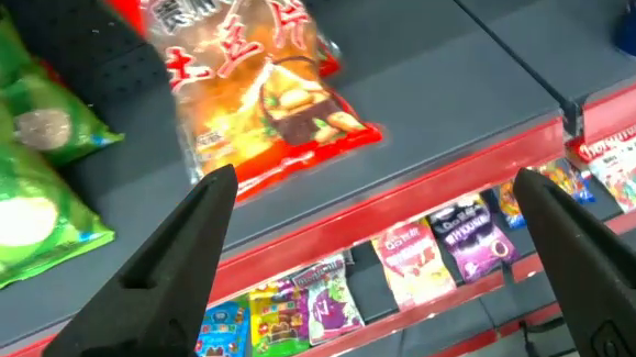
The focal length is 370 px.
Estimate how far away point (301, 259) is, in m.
0.337
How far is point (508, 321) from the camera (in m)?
0.968
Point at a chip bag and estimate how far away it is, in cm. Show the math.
Location: (279, 299)
Edge pixels: (251, 320), (307, 317)
Apparent size = √((307 - 251)² + (320 - 317)²) = 56 px
Physical size ≈ 10.9 cm
Distance from the camera = focal length · physical size / apparent size = 370 · 10.9 / 56 = 72.0 cm
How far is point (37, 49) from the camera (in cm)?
42.6
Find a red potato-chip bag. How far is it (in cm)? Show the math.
Location: (269, 123)
Edge pixels: (178, 104), (316, 44)
Apparent size = √((316 - 178)² + (104 - 44)²) = 150 px
Physical size ≈ 13.6 cm
Distance from the camera = focal length · physical size / apparent size = 370 · 13.6 / 150 = 33.5 cm
